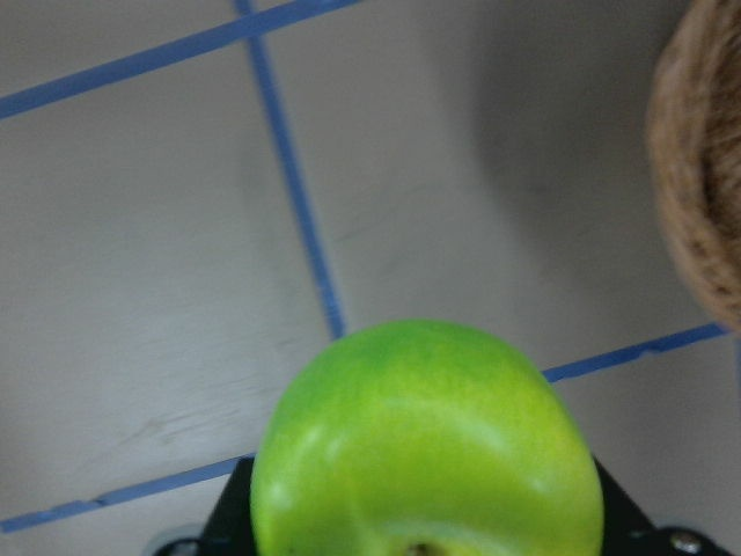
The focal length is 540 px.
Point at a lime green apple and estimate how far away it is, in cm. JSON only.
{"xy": [420, 439], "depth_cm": 10.9}
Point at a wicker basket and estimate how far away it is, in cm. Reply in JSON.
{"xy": [696, 99], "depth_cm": 22.3}
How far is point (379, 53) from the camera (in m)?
0.278
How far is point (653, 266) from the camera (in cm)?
31.3
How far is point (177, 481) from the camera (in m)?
0.340
